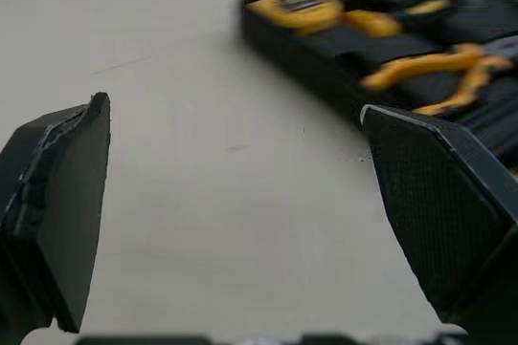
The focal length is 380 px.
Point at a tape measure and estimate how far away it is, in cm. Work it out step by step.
Location: (304, 11)
Opposite edges: (258, 12), (342, 12)
Size in pixels = 342 − 258 = 84 px
Real size ≈ 6.0 cm
Depth = focal length × real size / size in pixels = 380 × 6.0 / 84 = 27.1 cm
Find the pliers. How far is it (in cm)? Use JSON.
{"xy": [482, 62], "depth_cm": 21.8}
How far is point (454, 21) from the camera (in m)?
0.259
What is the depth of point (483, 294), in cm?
6.0
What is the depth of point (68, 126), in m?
0.072
